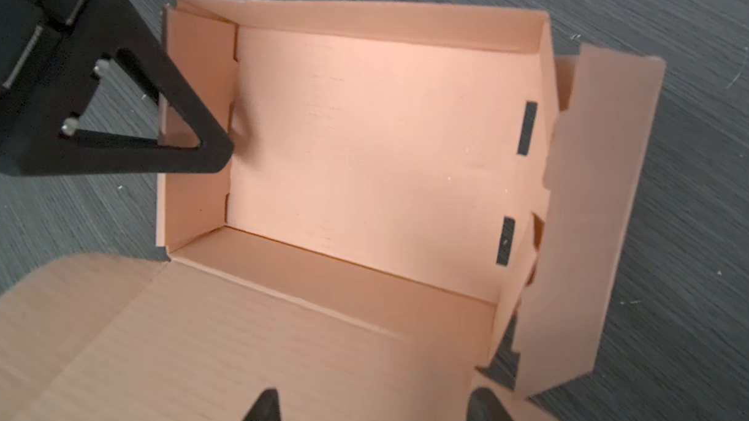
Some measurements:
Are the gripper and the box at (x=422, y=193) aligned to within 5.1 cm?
Yes.

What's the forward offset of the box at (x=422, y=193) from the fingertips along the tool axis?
97 mm.

